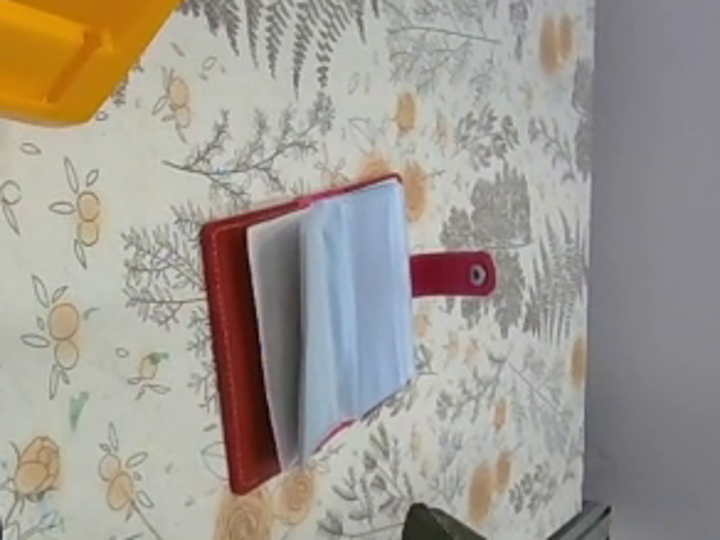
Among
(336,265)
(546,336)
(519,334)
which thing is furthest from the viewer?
(546,336)

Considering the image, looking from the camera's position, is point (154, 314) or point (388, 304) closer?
point (154, 314)

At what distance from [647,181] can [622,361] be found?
14.7 cm

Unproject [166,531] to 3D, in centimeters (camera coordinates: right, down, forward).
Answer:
(-6.7, 9.0, 32.3)

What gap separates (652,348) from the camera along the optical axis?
32.77 inches

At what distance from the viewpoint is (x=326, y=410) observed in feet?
1.322

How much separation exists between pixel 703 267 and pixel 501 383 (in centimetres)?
26.7

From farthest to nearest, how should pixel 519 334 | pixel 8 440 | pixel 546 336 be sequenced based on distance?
1. pixel 546 336
2. pixel 519 334
3. pixel 8 440

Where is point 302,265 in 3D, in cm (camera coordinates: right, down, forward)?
(-2.3, -0.1, 37.4)

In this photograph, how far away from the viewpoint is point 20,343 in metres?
0.265

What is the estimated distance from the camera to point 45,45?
0.220 m

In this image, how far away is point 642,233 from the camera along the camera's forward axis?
0.830 metres

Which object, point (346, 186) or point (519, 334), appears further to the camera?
point (519, 334)

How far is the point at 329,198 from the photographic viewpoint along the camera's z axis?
0.414 metres

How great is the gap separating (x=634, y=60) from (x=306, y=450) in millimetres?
560

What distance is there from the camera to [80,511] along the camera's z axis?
285 mm

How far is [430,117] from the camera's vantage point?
20.59 inches

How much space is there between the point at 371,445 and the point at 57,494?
21.1cm

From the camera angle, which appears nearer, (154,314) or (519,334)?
(154,314)

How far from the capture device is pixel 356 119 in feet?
1.471

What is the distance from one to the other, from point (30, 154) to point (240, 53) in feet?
0.385

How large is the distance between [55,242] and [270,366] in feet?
0.351

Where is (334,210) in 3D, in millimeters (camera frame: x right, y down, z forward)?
(-12, -24, 411)
